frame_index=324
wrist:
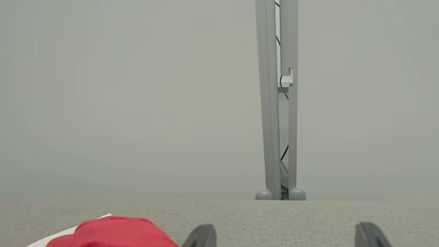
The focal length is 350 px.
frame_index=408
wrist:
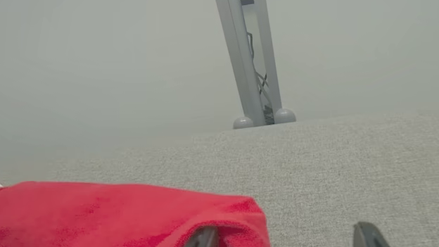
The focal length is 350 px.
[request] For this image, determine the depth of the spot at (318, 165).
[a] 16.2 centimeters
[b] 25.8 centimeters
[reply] b
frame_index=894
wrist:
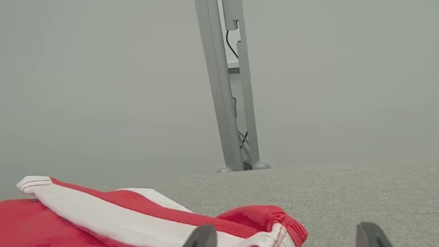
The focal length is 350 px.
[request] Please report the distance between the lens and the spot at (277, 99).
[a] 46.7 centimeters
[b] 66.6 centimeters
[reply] b
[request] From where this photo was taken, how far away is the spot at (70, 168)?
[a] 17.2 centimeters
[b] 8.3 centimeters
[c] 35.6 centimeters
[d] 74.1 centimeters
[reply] d
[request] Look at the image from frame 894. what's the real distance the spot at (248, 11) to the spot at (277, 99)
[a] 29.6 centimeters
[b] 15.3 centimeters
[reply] b
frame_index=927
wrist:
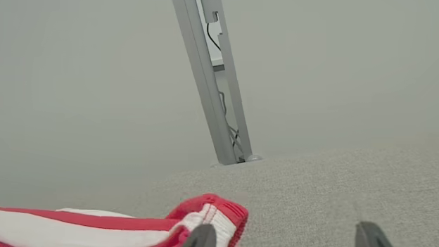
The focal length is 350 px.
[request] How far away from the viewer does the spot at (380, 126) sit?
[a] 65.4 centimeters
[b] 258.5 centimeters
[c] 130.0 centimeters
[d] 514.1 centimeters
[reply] a
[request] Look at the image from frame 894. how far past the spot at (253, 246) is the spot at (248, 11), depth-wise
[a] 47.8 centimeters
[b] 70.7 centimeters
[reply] a
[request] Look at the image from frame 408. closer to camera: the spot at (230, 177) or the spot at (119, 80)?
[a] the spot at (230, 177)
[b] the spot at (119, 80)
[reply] a
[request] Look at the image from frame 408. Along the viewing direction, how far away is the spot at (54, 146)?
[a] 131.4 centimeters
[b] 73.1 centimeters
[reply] b
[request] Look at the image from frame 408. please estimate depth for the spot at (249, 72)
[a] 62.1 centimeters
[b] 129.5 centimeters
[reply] a
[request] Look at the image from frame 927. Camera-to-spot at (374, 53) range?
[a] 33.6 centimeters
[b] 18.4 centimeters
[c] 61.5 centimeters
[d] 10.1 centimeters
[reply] c
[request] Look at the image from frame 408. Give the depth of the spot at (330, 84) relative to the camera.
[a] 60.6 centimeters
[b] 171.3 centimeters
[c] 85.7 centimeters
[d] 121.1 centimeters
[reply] a
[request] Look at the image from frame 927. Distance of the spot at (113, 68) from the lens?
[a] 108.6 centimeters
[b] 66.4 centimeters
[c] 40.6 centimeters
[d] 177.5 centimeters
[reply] b
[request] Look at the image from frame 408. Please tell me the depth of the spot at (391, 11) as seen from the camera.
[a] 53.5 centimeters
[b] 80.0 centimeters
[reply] a
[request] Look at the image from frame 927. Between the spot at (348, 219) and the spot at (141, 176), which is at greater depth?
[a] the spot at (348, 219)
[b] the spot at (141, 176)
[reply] b
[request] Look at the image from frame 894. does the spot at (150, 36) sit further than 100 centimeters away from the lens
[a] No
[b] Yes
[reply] a
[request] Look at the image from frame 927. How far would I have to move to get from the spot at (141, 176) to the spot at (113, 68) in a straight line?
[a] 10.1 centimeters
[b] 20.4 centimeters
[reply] b
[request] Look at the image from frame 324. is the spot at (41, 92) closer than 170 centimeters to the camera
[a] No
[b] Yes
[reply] b
